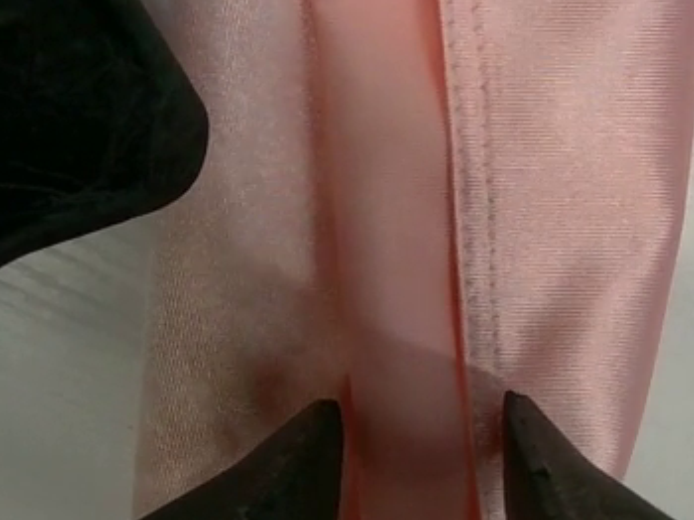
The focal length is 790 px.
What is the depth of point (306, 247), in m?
0.155
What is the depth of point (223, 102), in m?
0.143
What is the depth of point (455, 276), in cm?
15.4
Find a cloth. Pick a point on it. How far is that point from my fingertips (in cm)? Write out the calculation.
Where the fingertips would meet: pixel (420, 416), depth ≈ 14.9 cm
Cloth: pixel (437, 32), depth ≈ 14.5 cm
Forward = object depth − fingertip depth = 14.5 − 14.9 = -0.4 cm
Right of the fingertips ≈ 0.3 cm
Down from the fingertips ≈ -7.2 cm
Straight-line distance = √(forward² + right² + down²) = √((-0.4)² + 0.3² + (-7.2)²) = 7.2 cm
